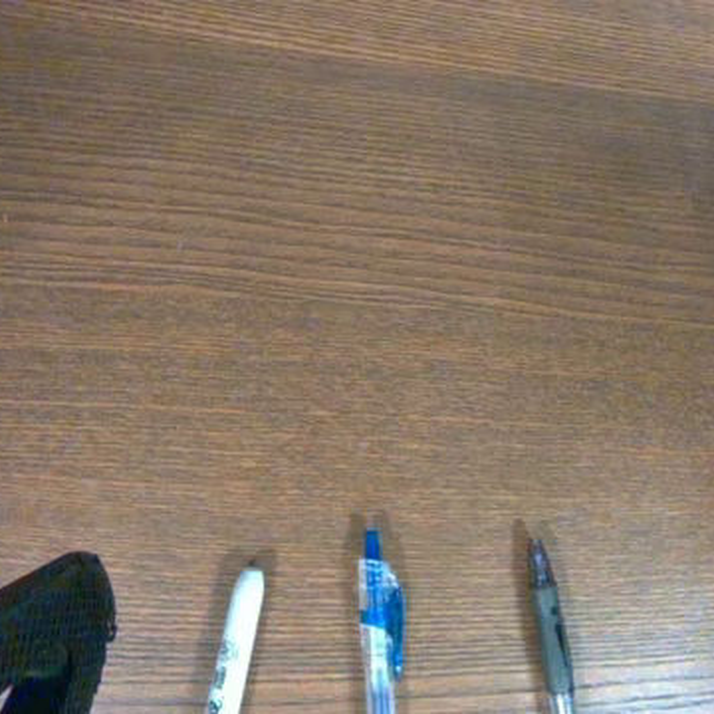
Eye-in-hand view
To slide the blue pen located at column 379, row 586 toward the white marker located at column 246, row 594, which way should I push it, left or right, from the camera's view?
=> left
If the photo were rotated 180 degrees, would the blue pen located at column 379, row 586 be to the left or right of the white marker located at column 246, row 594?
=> left
